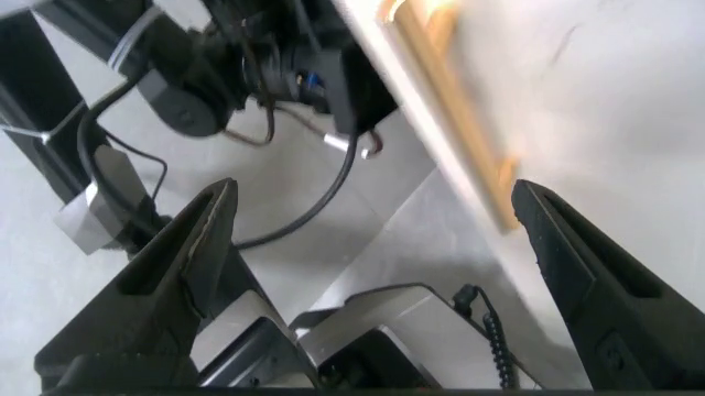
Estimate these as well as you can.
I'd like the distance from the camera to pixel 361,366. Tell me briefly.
I'd say 77.1 cm.

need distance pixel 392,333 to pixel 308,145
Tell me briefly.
Straight line: 45.4 cm.

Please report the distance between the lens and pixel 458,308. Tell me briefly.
Its depth is about 75.6 cm.

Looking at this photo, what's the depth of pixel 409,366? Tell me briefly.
74.7 cm, roughly.

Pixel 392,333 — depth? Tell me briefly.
It's about 80.8 cm away.

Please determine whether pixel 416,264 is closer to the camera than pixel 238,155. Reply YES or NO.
NO.

